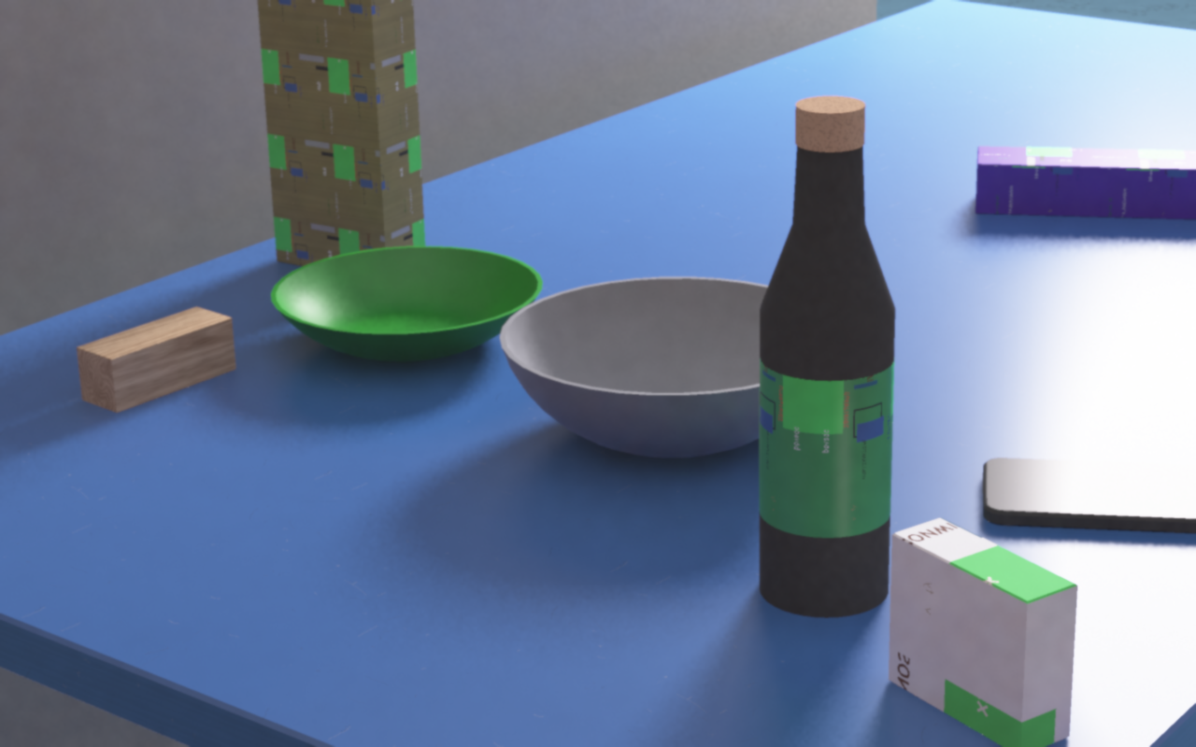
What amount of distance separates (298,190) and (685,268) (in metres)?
0.258

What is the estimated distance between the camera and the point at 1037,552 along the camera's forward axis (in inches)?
44.35

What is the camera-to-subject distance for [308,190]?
60.39 inches

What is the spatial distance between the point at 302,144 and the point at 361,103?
0.197 feet

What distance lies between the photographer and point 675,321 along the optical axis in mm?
1344

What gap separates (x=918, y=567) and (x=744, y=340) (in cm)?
37.1

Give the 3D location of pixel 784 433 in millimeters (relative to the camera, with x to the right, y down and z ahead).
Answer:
(83, 27, 1043)

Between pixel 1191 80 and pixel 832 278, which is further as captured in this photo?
pixel 1191 80

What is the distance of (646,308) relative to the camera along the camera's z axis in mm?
1344

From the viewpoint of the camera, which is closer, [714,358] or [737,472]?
[737,472]

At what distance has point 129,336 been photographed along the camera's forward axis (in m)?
1.343

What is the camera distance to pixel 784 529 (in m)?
1.060

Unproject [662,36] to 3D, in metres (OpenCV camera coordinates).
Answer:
(0.057, -0.296, 2.073)

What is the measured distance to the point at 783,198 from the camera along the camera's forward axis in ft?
5.513

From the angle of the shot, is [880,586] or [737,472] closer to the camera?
[880,586]

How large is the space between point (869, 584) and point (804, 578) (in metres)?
0.031

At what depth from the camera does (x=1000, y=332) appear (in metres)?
1.411
